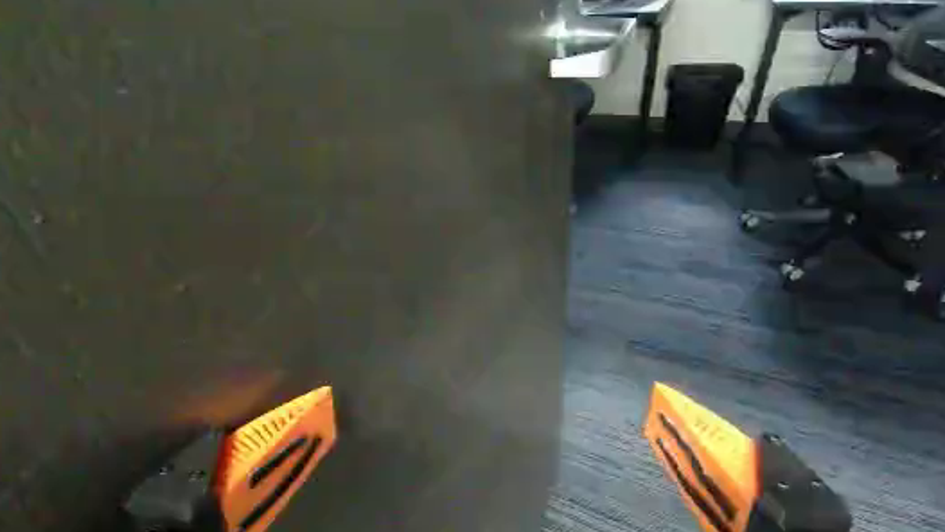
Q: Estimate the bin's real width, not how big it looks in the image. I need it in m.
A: 0.32 m.
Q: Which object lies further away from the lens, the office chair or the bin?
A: The bin.
